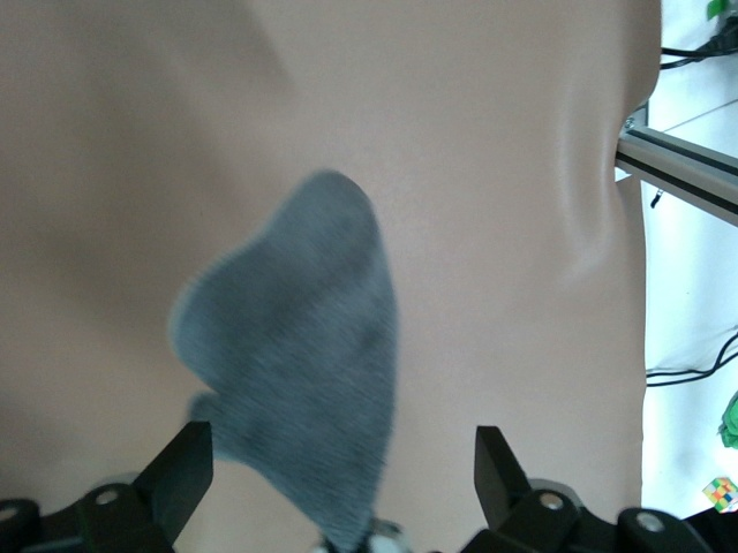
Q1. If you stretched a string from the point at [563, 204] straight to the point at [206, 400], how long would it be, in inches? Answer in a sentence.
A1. The segment joining the point at [563, 204] and the point at [206, 400] has a length of 19.3 inches.

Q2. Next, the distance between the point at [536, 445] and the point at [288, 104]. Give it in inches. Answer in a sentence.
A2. The point at [536, 445] and the point at [288, 104] sit about 29.0 inches from each other.

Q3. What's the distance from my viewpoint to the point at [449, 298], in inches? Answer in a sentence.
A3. The image puts the point at [449, 298] at a depth of 23.4 inches.

